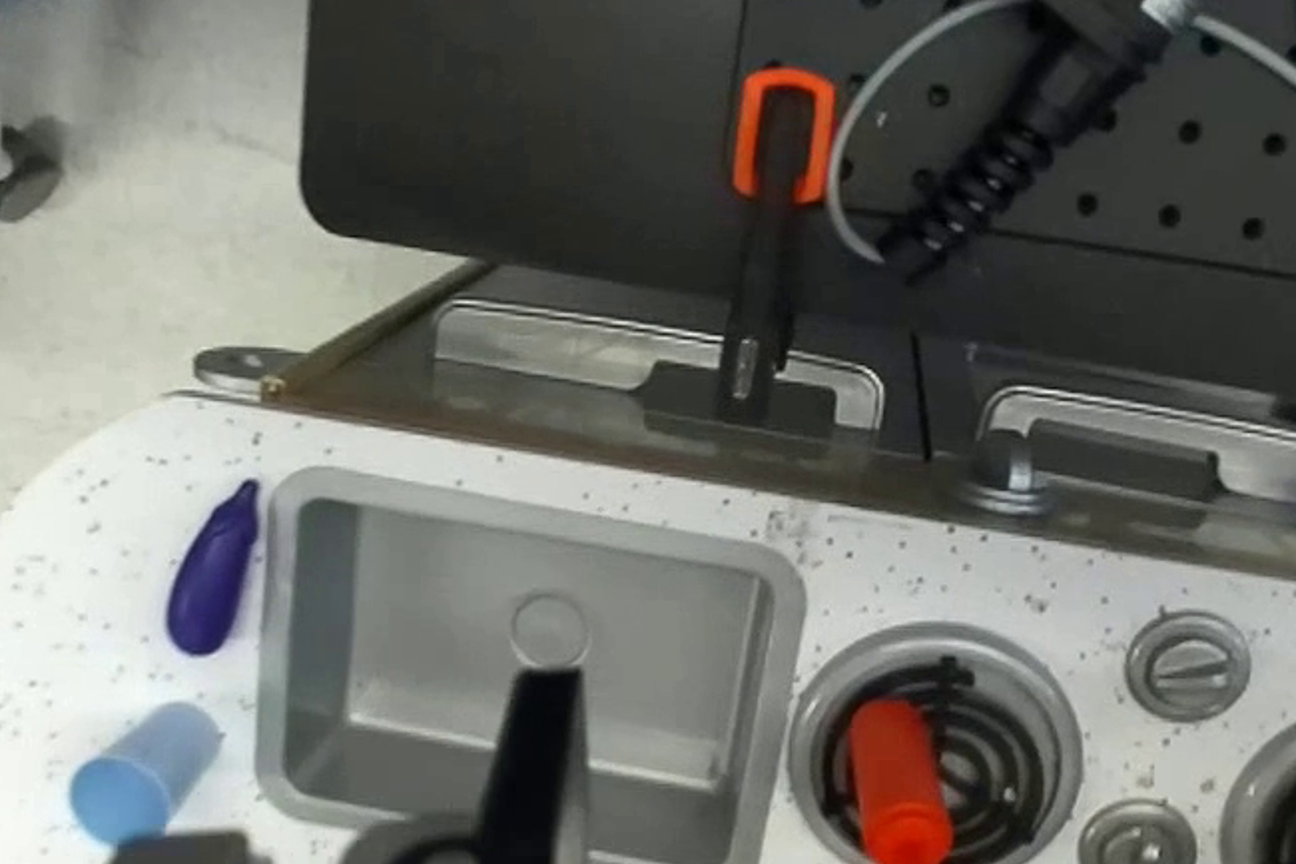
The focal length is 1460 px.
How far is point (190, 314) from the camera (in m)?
1.23
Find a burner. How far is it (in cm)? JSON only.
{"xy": [991, 705], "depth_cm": 66.1}
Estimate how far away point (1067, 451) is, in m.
0.74
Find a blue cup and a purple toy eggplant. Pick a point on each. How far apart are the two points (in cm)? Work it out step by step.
Blue cup: at (132, 785), depth: about 65.2 cm
Purple toy eggplant: at (204, 605), depth: about 66.9 cm
Difference in the image plane: about 8.3 cm
Depth difference = 66.9 - 65.2 = 1.7 cm
Total distance = sqrt(difference in the image plane^2 + depth difference^2) = sqrt(8.3^2 + 1.7^2) = 8.5 cm
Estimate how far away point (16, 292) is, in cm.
123.8
